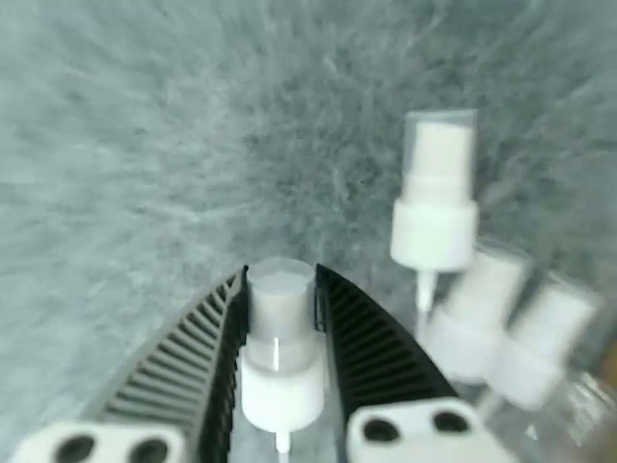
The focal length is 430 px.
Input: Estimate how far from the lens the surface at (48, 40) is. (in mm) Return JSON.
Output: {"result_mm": 124}
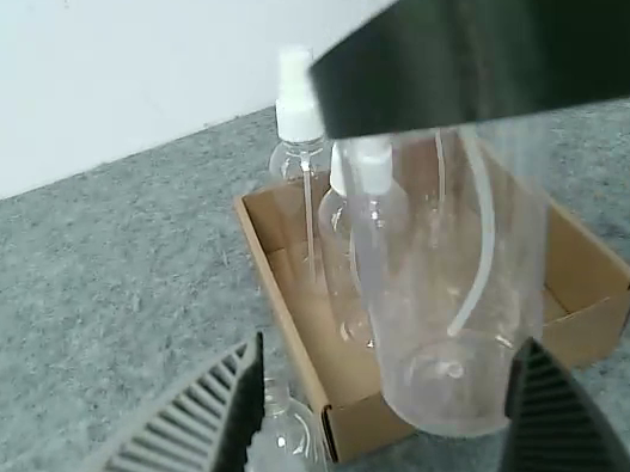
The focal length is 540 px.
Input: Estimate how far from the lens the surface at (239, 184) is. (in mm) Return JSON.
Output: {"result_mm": 449}
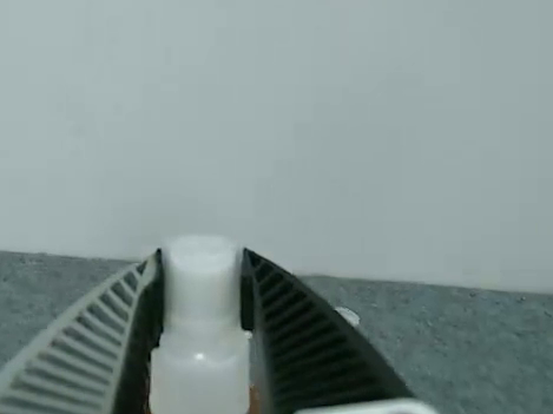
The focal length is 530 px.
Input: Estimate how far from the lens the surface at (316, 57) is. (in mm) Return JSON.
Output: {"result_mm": 528}
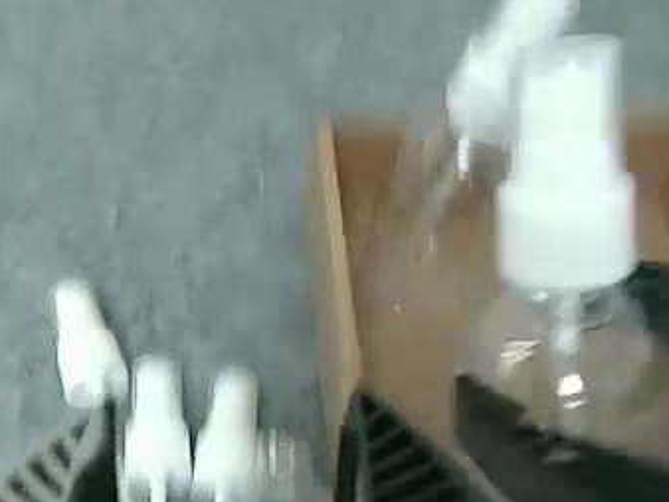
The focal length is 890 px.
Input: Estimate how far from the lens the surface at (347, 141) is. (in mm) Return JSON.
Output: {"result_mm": 343}
